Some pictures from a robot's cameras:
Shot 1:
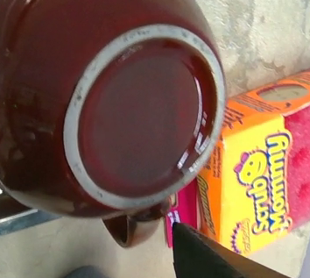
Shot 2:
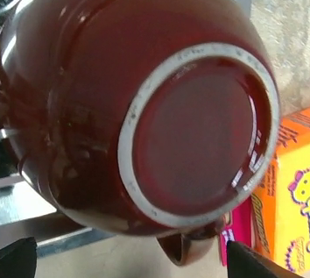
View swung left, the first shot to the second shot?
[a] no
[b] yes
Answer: [b]
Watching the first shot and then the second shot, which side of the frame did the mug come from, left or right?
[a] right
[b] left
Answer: [b]
